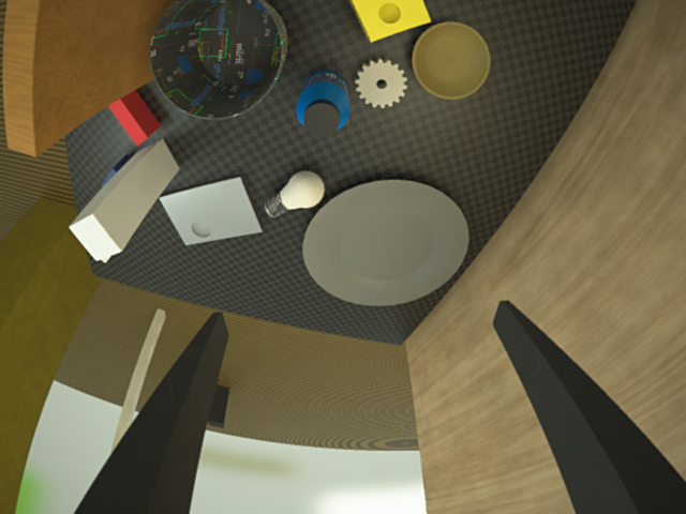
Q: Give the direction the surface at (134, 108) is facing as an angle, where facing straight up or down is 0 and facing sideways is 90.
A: 89 degrees.
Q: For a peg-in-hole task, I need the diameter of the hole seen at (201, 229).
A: 1.2 inches.
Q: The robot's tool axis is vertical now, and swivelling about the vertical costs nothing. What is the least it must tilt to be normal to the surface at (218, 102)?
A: 84 degrees.
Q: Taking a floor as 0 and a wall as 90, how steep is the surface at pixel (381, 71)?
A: 0 degrees.
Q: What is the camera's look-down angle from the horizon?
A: 47 degrees.
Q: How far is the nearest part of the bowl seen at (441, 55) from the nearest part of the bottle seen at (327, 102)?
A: 2.8 inches.
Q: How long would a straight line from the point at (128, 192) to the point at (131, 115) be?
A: 3.7 inches.
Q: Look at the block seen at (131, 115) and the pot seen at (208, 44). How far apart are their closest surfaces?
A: 3.5 inches.
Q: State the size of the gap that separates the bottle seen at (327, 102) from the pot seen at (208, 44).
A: 1.0 inches.
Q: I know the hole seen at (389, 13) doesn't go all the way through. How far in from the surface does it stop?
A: 0.4 inches.
